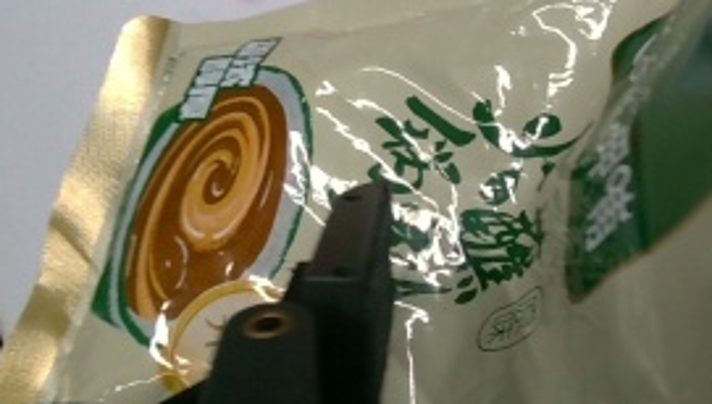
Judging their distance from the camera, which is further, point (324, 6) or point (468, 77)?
point (324, 6)

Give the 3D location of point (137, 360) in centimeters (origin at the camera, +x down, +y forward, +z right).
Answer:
(2.6, 9.8, -3.5)

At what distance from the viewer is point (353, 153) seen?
0.11 metres

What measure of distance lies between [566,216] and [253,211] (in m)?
0.06

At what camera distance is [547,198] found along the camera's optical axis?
0.09 m

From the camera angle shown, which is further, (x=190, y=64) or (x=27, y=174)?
(x=27, y=174)

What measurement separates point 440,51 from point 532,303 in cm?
7.1

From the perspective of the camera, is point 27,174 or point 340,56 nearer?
point 340,56

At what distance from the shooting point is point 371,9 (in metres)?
0.15

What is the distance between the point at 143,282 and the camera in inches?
4.79

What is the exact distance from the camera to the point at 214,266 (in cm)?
11.9

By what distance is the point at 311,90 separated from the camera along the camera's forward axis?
0.13 meters

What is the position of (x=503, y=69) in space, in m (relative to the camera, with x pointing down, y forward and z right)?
(-0.031, 0.129, 0.034)

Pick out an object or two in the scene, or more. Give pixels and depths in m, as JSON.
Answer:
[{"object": "gold pouch", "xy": [500, 198], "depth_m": 0.111}]

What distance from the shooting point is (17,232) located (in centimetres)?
17.3

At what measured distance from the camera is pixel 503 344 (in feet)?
0.34

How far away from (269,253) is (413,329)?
0.101ft

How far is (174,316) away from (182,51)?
0.08 meters
